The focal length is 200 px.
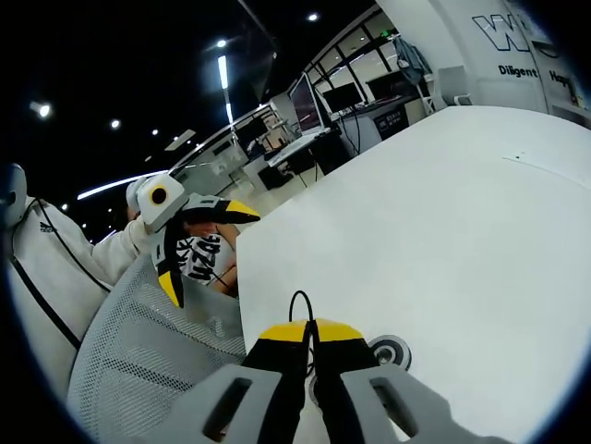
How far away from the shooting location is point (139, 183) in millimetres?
207

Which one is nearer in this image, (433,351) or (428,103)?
(433,351)

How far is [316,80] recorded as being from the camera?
12.848ft

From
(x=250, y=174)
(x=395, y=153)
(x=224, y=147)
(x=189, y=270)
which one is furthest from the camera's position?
(x=224, y=147)

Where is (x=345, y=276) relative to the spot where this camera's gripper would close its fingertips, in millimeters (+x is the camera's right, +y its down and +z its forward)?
(49, 1, 118)

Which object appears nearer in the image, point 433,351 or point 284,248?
point 433,351

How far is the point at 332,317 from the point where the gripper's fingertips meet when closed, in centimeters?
9.1

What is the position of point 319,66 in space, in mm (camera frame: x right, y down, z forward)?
(369, -3905, 3551)

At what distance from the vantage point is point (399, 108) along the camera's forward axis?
1.71 m

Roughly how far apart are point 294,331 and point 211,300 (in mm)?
259

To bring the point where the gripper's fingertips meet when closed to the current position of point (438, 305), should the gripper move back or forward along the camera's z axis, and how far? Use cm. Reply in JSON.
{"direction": "forward", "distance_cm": 2.0}

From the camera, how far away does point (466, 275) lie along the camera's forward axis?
0.15 metres

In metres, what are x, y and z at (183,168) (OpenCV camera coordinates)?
(-3.445, -1.660, 4.608)

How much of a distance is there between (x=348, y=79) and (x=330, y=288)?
4.58 m

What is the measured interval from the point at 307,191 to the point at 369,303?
41.7cm

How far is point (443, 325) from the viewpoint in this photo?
0.13m

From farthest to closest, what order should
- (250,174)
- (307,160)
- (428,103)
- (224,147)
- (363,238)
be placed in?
(224,147), (250,174), (307,160), (428,103), (363,238)

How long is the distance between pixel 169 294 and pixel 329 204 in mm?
353

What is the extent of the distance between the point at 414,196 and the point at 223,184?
17.438ft

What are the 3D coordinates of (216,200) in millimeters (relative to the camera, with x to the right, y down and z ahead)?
(-123, -38, 252)

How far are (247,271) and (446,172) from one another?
440 mm

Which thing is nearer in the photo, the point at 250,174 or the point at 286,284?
the point at 286,284

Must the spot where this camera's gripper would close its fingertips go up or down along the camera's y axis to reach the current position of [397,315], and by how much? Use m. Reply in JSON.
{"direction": "down", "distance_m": 0.025}

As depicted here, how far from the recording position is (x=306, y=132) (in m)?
0.85

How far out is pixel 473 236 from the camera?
0.17 m

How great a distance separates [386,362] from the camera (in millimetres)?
118

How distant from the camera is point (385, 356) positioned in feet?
0.40
